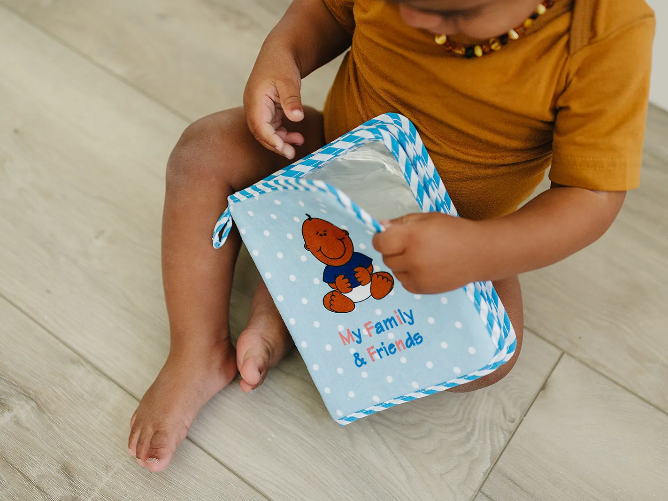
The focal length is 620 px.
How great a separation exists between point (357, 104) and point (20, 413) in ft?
1.53

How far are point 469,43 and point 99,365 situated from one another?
50cm

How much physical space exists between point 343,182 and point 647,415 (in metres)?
0.43

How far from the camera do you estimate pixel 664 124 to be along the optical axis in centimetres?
85

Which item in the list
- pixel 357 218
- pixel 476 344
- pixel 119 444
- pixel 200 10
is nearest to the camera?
pixel 357 218

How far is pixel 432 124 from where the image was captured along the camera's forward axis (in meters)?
0.56

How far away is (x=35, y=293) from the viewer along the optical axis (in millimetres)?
708

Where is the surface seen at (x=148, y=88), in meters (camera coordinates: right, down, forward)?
(-0.26, -0.22, 0.86)

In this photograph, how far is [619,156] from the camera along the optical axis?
0.46 metres

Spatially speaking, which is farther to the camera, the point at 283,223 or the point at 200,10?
the point at 200,10

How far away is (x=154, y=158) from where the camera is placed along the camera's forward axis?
81 cm

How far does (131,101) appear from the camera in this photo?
2.78 feet

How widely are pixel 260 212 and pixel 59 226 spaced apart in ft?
1.09

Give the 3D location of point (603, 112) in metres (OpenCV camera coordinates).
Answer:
(0.20, -0.10, 0.46)

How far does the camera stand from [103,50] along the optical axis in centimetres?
89

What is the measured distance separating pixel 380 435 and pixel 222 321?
7.9 inches

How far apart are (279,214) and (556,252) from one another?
0.76 feet

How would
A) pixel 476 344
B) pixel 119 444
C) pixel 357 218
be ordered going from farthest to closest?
pixel 119 444, pixel 476 344, pixel 357 218

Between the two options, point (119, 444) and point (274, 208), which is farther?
point (119, 444)

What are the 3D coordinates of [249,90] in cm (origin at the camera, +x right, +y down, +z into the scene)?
(-8, -15, 60)

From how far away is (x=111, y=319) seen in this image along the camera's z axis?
2.29 ft

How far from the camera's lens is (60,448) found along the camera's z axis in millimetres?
628

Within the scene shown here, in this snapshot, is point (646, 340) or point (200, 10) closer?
point (646, 340)
